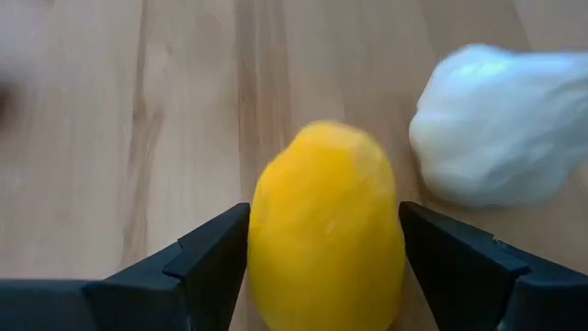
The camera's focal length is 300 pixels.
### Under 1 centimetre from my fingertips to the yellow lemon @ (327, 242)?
Nope.

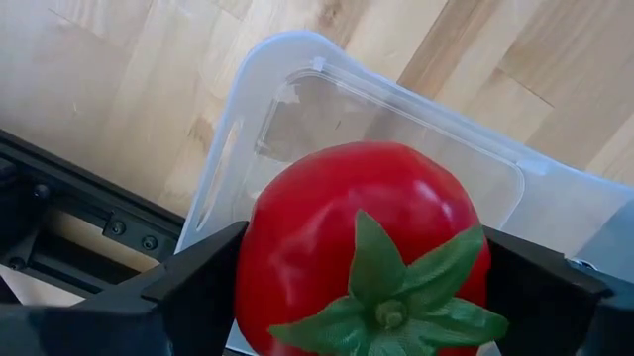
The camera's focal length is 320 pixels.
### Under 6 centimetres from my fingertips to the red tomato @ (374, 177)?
Yep.

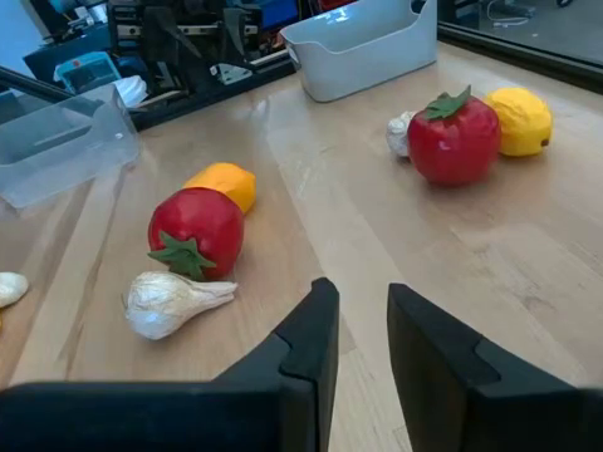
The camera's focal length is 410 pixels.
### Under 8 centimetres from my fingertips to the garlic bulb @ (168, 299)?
Nope.

